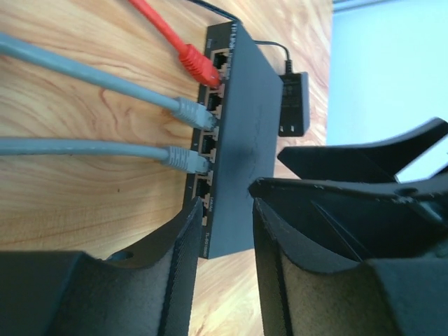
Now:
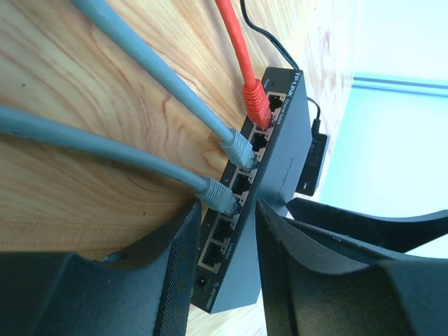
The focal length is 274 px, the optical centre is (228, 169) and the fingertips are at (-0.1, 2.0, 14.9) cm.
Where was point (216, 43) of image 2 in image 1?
[137, 24]
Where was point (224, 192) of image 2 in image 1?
[189, 155]
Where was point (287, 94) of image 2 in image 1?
[229, 48]
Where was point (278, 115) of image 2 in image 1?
[225, 71]
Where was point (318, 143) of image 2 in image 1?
[295, 84]
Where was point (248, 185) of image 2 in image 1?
[215, 143]
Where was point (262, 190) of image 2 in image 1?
[231, 144]
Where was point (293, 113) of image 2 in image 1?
[243, 64]
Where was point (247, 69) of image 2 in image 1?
[173, 39]
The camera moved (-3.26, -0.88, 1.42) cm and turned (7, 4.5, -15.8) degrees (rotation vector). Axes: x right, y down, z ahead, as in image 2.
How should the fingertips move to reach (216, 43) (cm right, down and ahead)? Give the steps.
Same point in image 1: (137, 24)
Lens distortion: small
Corrected for the turn = (137, 24) rotated by (-7, -4.5, 15.8) degrees = (156, 40)
Shift in x = 156 − 216 = -60 px
Pixels from centre = 156 − 228 = -72 px
Depth = (focal length × move right − pixels from centre × move ahead) / shift = (274 × (-3.26) − (-72) × 1.42) / (-60) = (-893.24 − (-102.24)) / (-60) = -791 / (-60) = 13.2 cm
Right of the camera = (x − centre x) × depth / focal length = (216 − 228) × 13.2 / 274 = -0.6 cm
Down from the camera = (y − centre y) × depth / focal length = (43 − 169) × 13.2 / 274 = -6.1 cm
From the fingertips = (right, down, depth) − fingertips = (-0.6, -6.1, 13.2) − (-0.1, 2.0, 14.9) = (-0.5, -8.1, -1.7) cm
Between the fingers? no
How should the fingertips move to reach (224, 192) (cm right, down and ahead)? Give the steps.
Same point in image 1: (189, 155)
Lens distortion: small
Corrected for the turn = (189, 155) rotated by (-7, -4.5, 15.8) degrees = (168, 175)
Shift in x = 168 − 224 = -56 px
Pixels from centre = 168 − 228 = -60 px
Depth = (focal length × move right − pixels from centre × move ahead) / shift = (274 × (-3.26) − (-60) × 1.42) / (-56) = (-893.24 − (-85.2)) / (-56) = -808.04 / (-56) = 14.4 cm
Right of the camera = (x − centre x) × depth / focal length = (224 − 228) × 14.4 / 274 = -0.2 cm
Down from the camera = (y − centre y) × depth / focal length = (192 − 169) × 14.4 / 274 = 1.2 cm
From the fingertips = (right, down, depth) − fingertips = (-0.2, 1.2, 14.4) − (-0.1, 2.0, 14.9) = (-0.1, -0.8, -0.5) cm
Between the fingers? yes
